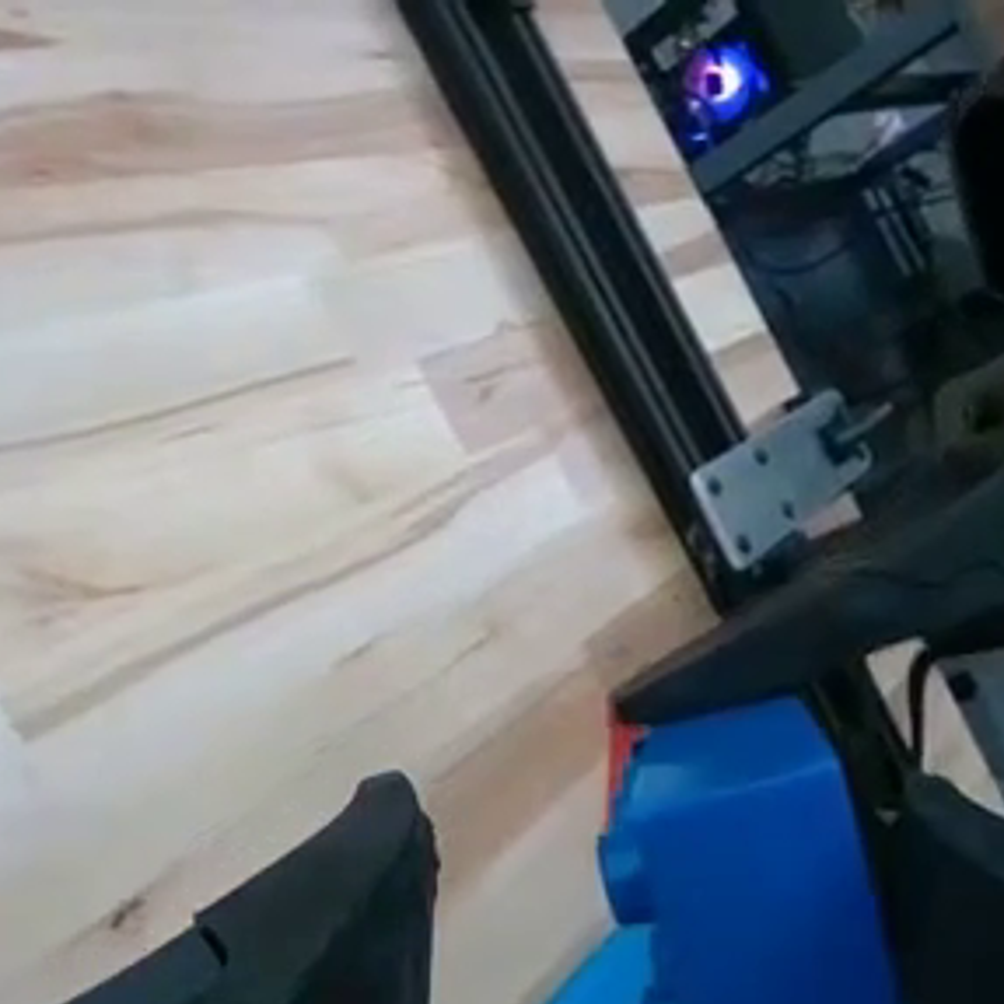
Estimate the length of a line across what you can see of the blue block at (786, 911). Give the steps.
Real size ≈ 2.0 cm
Edges: (657, 946), (870, 890)
Size in pixels = √((870 − 657)² + (946 − 890)²) = 220 px
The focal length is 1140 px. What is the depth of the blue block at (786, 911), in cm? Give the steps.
Depth = focal length × real size ÷ size in pixels = 1140 × 2.0 ÷ 220 = 10.4 cm
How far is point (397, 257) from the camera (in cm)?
46.1
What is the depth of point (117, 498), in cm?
33.6
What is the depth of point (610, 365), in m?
0.532
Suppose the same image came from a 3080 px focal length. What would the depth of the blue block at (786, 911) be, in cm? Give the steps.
Depth = focal length × real size ÷ size in pixels = 3080 × 2.0 ÷ 220 = 28.0 cm
